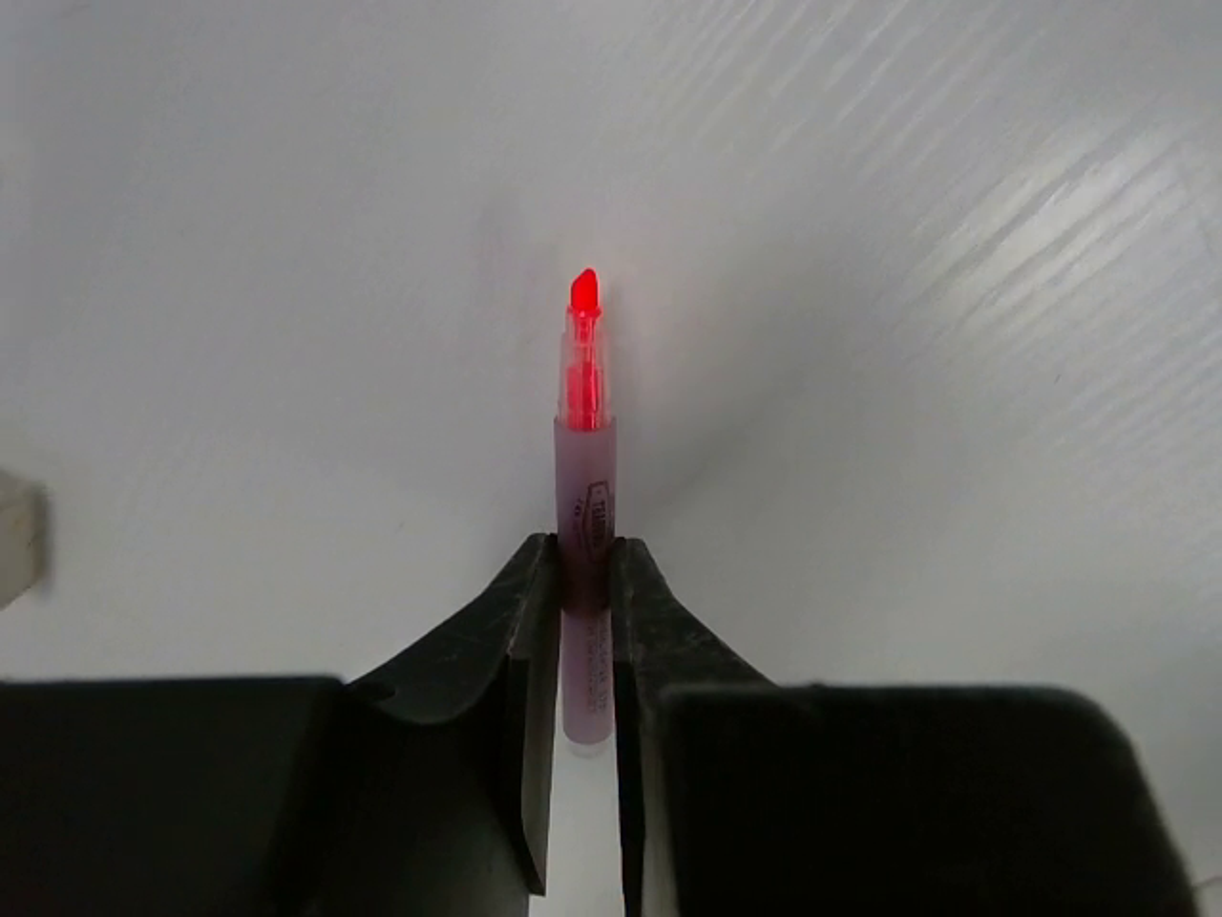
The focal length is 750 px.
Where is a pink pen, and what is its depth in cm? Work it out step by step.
Pixel: (583, 419)
Opposite edges: (556, 508), (613, 508)
Apparent size = 613 - 556 = 57 px
True size ~ 1.0 cm
Distance from the camera = focal length * true size / apparent size = 750 * 1.0 / 57 = 13.2 cm
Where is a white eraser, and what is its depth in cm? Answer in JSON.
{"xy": [23, 501], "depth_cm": 17.1}
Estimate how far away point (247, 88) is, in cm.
12.9
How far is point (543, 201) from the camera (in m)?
0.132
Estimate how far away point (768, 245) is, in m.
0.131
